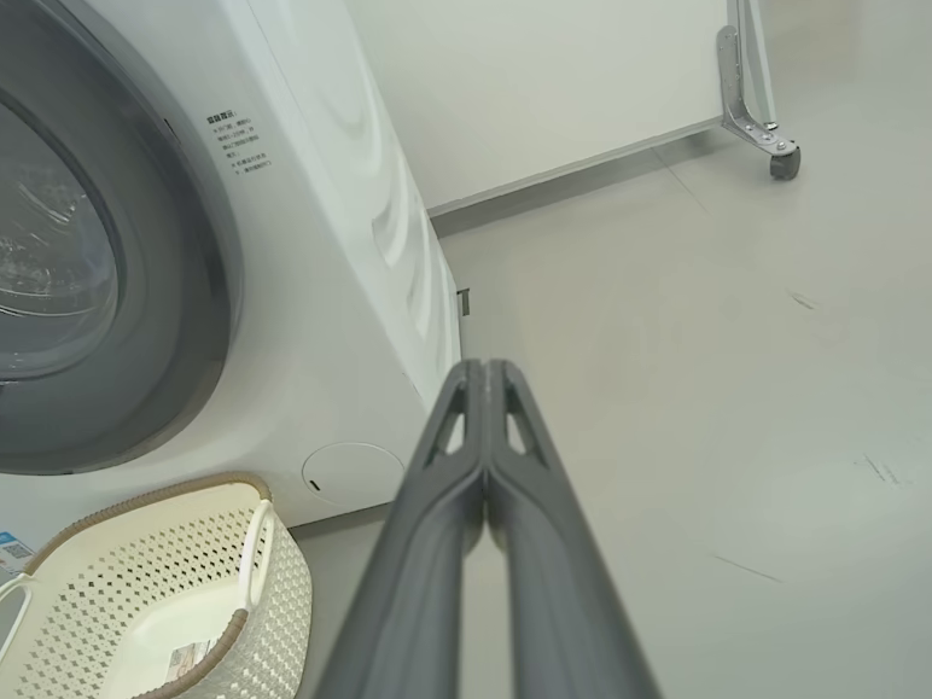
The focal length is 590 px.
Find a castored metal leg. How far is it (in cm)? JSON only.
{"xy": [738, 123], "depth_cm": 107.5}
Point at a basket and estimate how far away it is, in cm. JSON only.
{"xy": [153, 652], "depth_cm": 64.8}
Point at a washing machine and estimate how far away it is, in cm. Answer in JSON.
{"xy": [68, 250], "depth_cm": 49.2}
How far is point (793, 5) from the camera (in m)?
1.78
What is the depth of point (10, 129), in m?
0.42
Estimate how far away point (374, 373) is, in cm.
57.0
